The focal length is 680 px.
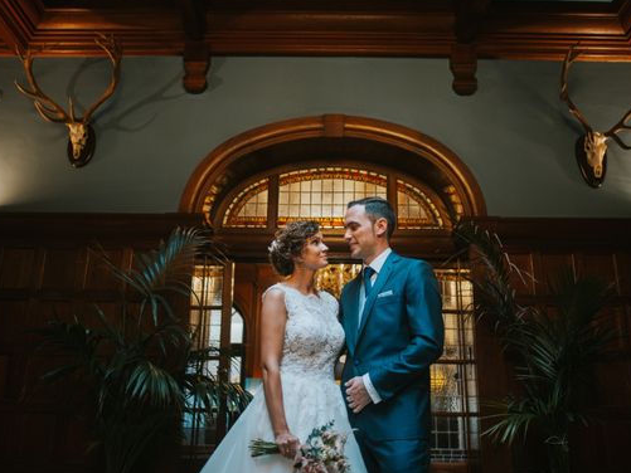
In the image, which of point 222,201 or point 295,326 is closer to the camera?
point 295,326

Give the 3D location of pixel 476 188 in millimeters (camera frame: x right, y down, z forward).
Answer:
(1236, -372, 5122)

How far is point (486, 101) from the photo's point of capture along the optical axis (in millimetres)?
5410

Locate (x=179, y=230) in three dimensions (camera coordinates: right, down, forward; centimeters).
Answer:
(-95, -4, 478)

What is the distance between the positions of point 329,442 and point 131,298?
2792mm

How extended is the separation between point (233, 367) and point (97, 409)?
1.77 metres

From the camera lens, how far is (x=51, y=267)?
5.10m

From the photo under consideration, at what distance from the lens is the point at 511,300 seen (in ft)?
14.4

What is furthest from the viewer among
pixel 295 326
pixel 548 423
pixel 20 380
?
pixel 20 380

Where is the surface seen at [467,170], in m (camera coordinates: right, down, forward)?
(1.18, -0.51, 5.17)

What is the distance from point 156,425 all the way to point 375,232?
6.29 feet

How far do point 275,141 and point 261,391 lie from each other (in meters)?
2.80

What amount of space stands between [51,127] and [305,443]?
12.9ft

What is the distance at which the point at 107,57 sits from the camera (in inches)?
223

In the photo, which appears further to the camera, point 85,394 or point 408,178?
point 408,178

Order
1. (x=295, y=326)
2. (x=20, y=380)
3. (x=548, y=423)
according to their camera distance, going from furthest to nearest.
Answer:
(x=20, y=380) > (x=548, y=423) > (x=295, y=326)

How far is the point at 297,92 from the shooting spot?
216 inches

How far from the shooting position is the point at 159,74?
18.3 ft

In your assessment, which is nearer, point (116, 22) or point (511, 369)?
point (511, 369)

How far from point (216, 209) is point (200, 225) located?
0.53 m

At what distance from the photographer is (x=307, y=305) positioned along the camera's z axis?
2987 mm

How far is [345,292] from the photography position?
317cm

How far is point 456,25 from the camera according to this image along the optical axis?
5.43m
